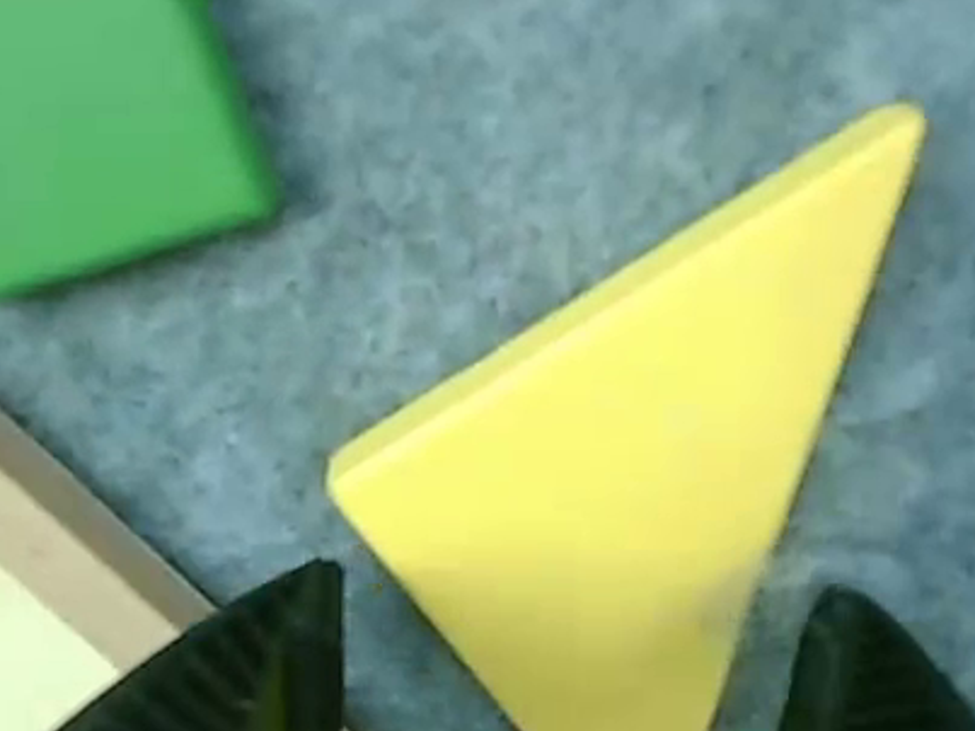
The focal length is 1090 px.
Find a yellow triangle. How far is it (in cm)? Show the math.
Position in the image: (625, 490)
Edges: (458, 373), (794, 498)
Size in pixels = √((794 - 458)² + (498 - 373)²) = 358 px
Physical size ≈ 3.8 cm
Depth = focal length · physical size / size in pixels = 1090 · 3.8 / 358 = 11.6 cm
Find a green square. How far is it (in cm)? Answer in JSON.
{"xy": [8, 52], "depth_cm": 9.7}
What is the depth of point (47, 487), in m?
0.119
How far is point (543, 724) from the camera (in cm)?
12.8
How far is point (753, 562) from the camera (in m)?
0.120
